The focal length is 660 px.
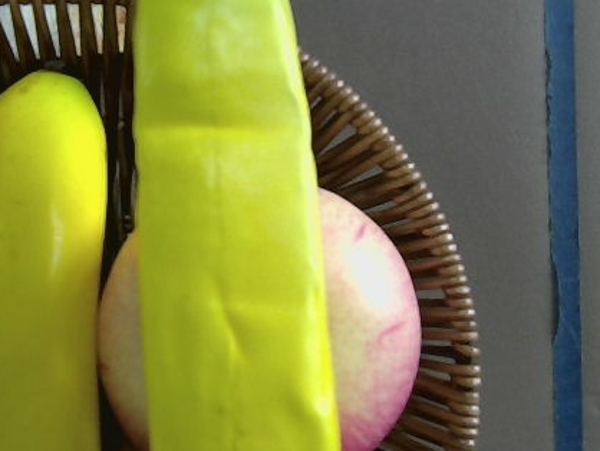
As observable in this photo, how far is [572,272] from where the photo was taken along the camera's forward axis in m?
0.238

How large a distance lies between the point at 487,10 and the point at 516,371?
12.5 centimetres

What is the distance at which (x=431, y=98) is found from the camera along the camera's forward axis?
230mm

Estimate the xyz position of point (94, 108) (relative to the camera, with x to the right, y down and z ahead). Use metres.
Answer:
(-0.059, -0.033, 0.186)

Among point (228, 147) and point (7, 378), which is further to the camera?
point (7, 378)

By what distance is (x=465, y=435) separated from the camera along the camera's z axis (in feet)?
0.631

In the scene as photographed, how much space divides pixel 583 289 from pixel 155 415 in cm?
17.6

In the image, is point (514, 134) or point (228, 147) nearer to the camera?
point (228, 147)

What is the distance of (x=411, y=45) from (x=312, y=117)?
6.1cm

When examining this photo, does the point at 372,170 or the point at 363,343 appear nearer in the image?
the point at 363,343

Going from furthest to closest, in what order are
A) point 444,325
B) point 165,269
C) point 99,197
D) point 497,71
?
point 497,71 → point 444,325 → point 99,197 → point 165,269

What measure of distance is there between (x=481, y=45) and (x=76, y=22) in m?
0.134

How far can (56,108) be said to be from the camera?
0.564ft

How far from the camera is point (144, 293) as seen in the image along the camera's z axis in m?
0.118

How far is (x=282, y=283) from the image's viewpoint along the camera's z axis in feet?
0.377

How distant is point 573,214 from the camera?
0.777ft

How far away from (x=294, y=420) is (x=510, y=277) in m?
0.144

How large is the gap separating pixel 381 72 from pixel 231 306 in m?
0.139

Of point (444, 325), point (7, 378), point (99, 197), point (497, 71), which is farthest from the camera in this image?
point (497, 71)

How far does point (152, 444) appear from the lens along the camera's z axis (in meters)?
0.115

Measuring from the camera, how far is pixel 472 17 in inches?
9.05

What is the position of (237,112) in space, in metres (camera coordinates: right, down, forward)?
(-0.011, -0.020, 0.119)

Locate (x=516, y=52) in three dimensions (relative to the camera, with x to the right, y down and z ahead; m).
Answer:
(0.074, -0.059, 0.232)
